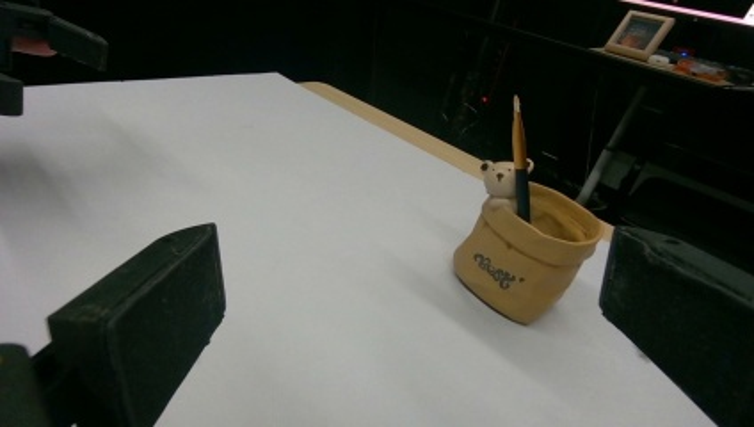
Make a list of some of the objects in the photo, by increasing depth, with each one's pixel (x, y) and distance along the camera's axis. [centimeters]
- tan pen holder: [518, 267], 25.5 cm
- framed photo: [639, 34], 107.3 cm

